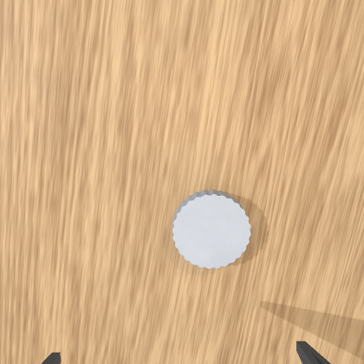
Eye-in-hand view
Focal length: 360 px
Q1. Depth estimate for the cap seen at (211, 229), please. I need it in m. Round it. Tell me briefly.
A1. About 0.23 m.

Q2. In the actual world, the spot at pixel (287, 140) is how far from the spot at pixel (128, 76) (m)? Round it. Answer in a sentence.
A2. My estimate is 0.11 m.

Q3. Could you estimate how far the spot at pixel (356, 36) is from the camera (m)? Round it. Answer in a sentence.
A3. The depth is 0.22 m.

